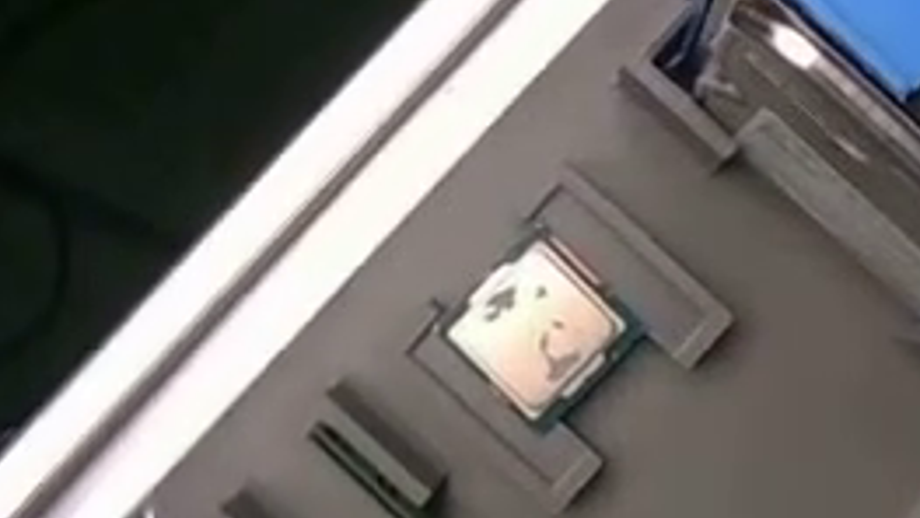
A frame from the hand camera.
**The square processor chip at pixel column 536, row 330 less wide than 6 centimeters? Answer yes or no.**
yes

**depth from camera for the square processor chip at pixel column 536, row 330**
0.330 meters

